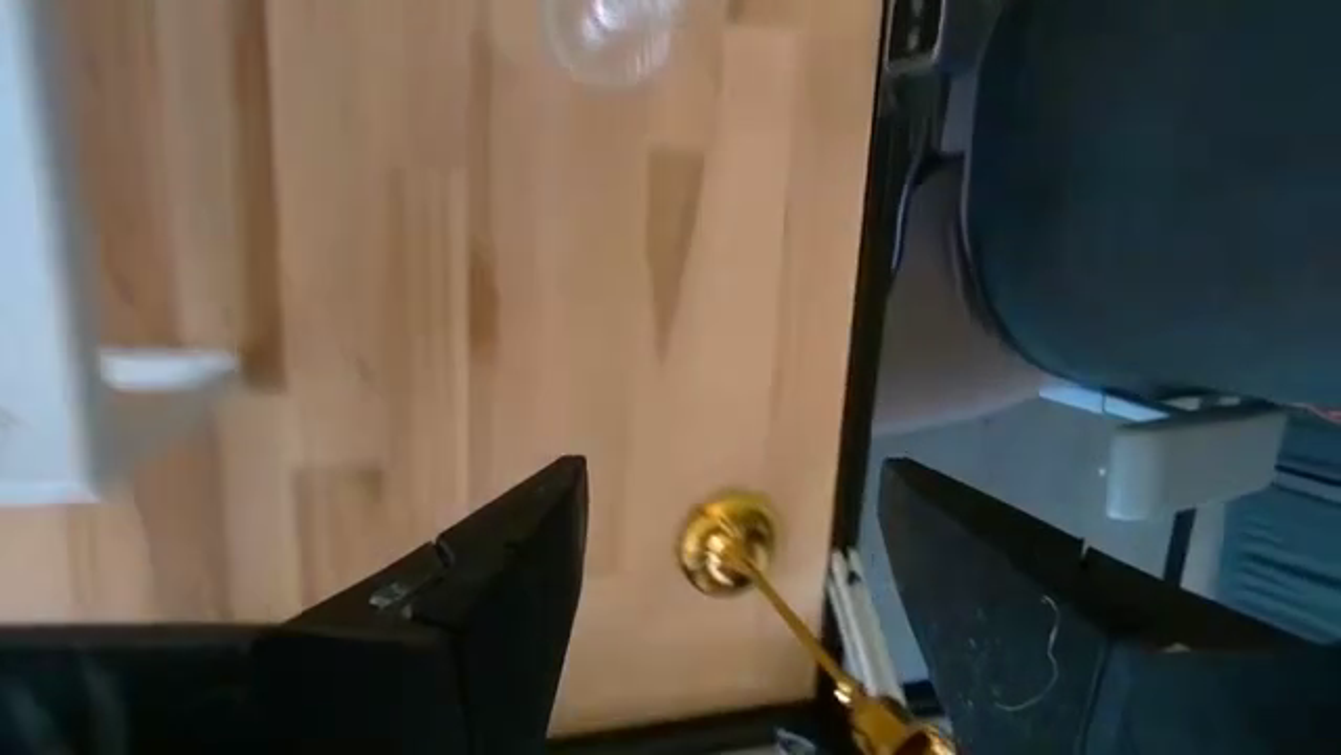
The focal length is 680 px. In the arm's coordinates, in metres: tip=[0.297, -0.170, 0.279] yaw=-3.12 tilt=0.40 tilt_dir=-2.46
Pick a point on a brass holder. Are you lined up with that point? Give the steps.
Brass holder: pixel (730, 544)
Going straight down, the gripper lands at: (536, 366)
Gap right in the image ≈ 0.115 m
Gap up in the image ≈ -0.114 m
Image right, in the arm's axes = (cos(yaw), sin(yaw)) = (cos(-3.12), sin(-3.12)) = (-1.000, -0.022)
Image up, in the arm's axes = (-sin(yaw), cos(yaw)) = (0.022, -1.000)
Move = gap right × image right + gap up × image up = 0.115 × (-1.000, -0.022) + (-0.114) × (0.022, -1.000) = (-0.118, 0.111) m
New position = tip + move = (0.297, -0.170) + (-0.118, 0.111) = (0.179, -0.059) m
Distance to move = √((-0.118)² + 0.111²) = 0.162 m
Lined up (within 0.02 m)? 0.162 ≥ 0.02, so no
